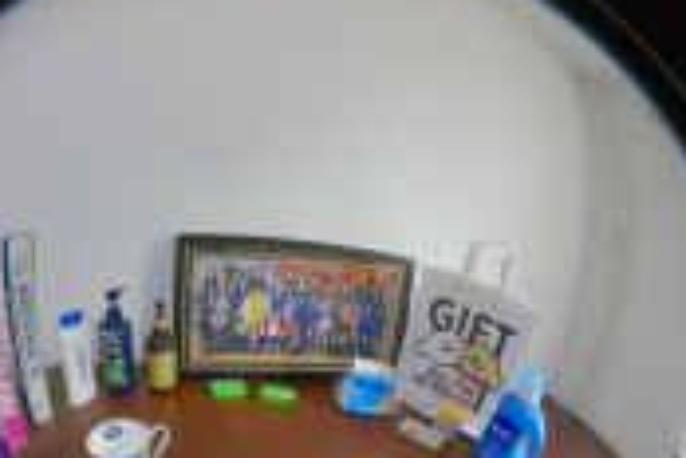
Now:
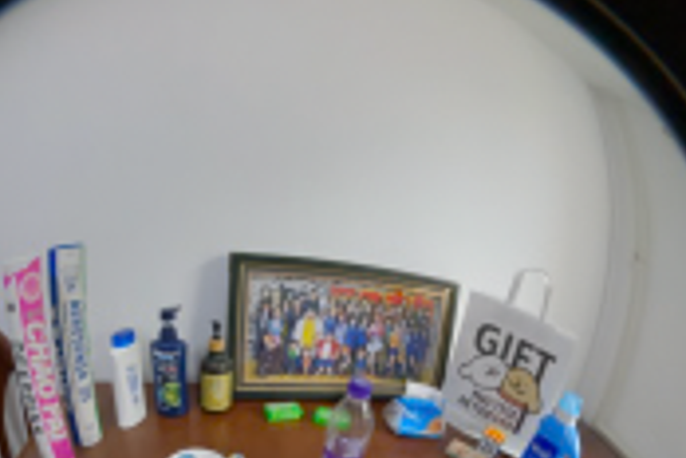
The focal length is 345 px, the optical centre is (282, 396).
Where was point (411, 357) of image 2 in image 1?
[365, 335]
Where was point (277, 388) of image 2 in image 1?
[224, 367]
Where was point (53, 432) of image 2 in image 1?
[3, 408]
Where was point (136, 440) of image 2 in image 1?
[85, 418]
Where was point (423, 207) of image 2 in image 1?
[377, 183]
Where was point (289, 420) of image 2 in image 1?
[234, 397]
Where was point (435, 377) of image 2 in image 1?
[392, 355]
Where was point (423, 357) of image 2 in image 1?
[378, 335]
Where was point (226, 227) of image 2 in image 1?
[174, 209]
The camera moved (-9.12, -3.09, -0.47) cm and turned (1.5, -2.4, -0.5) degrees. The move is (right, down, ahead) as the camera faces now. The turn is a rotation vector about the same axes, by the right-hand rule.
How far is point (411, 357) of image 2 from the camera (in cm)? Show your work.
Same point in image 1: (365, 335)
Lens distortion: too large to triangulate
Depth by eye ≈ 88.3 cm
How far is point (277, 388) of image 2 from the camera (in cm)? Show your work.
Same point in image 1: (224, 367)
Lens distortion: small
With the camera's turn undone = (224, 367) rotated by (-1.5, 2.4, 0.5) degrees = (239, 376)
Disparity in x = 239 - 277 = -38 px
Pixels from centre = 239 - 282 = -43 px
Depth = (focal length · move right - pixels from centre · move ahead) / disparity = (345 · (-9.12) - (-43) · (-0.47)) / (-38) = (-3146.4 - 20.21) / (-38) = -3166.61 / (-38) = 83.3 cm
